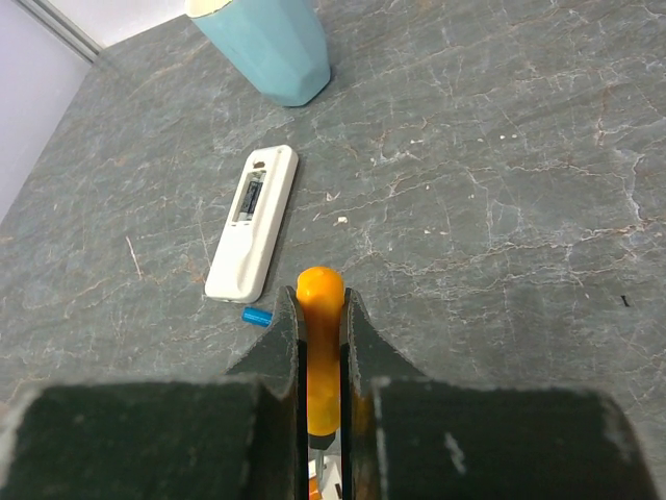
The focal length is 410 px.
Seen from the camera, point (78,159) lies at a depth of 56.6cm.
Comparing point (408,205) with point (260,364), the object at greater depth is point (408,205).
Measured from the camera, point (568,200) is 22.0cm away.
